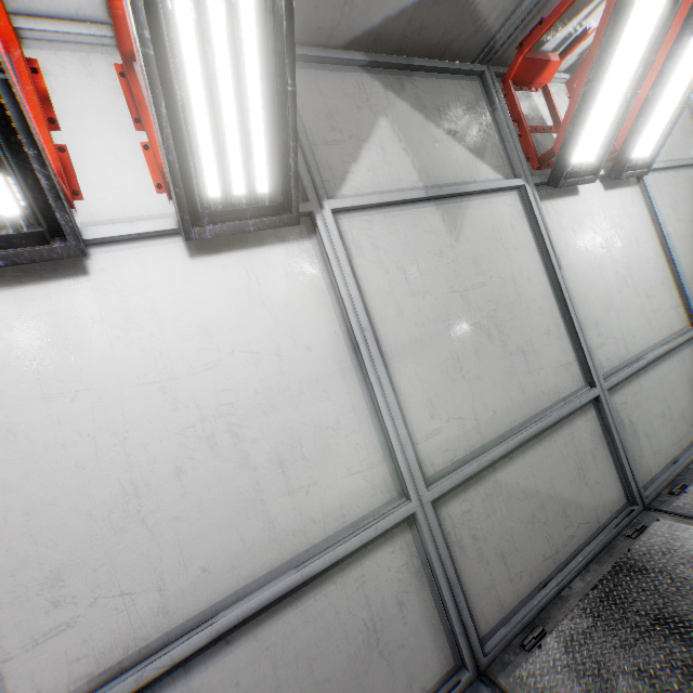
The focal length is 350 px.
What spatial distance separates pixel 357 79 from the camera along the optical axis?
2439mm

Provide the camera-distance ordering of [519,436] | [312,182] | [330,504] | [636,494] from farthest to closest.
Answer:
1. [636,494]
2. [519,436]
3. [312,182]
4. [330,504]

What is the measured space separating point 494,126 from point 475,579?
11.4 feet

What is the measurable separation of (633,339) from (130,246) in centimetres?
417

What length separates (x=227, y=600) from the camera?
162cm

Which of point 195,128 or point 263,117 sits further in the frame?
point 263,117

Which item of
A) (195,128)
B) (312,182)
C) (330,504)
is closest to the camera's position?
(195,128)

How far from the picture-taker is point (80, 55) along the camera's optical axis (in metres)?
1.73

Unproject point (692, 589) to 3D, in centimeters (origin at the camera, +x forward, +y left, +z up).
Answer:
(210, -210, -147)

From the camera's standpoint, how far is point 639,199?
380cm

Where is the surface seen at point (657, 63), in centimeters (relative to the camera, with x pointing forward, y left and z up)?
(294, -264, 241)

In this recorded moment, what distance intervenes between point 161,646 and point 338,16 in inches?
138

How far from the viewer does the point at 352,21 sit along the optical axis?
2236mm

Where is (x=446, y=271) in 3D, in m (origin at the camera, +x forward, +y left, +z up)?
(2.49, -0.72, 0.54)

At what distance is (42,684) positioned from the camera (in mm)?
1327

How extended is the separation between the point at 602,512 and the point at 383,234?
109 inches

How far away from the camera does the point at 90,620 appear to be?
1.41 metres

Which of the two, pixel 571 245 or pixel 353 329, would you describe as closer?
pixel 353 329

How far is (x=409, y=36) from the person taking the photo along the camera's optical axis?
2.50 m

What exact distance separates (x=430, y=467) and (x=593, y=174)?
3086 millimetres

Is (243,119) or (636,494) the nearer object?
(243,119)

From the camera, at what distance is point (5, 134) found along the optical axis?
4.07ft

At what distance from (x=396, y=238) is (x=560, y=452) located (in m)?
2.05
